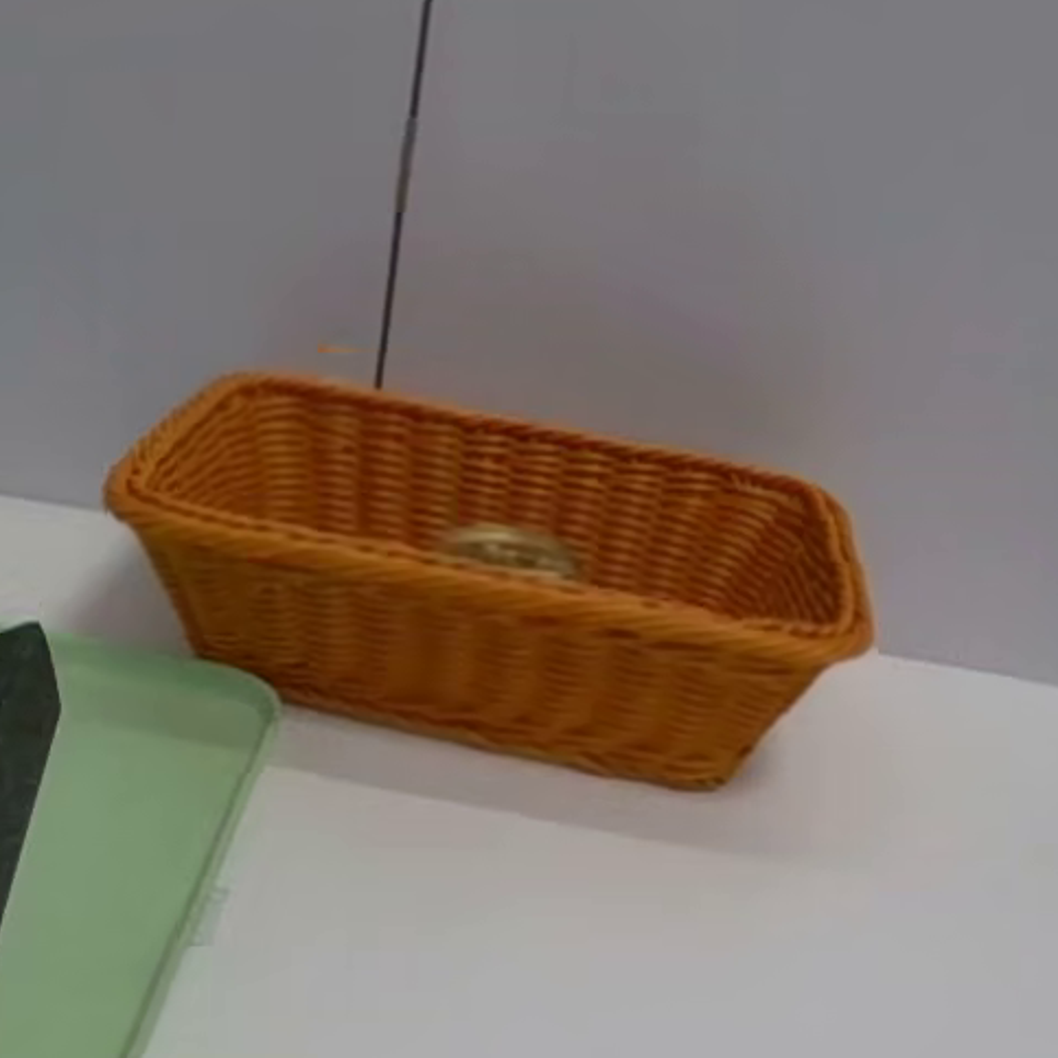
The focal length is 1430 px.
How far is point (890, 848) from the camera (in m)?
0.555
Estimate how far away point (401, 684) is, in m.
0.557
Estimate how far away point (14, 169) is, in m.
0.649
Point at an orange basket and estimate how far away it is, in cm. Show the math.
Position in the image: (483, 629)
Edges: (107, 506), (853, 654)
Size in the image = sqrt((853 - 107)^2 + (654 - 506)^2) = 761 px
Actual size: about 27.0 cm
Depth = focal length * actual size / size in the image = 1430 * 27.0 / 761 = 50.7 cm
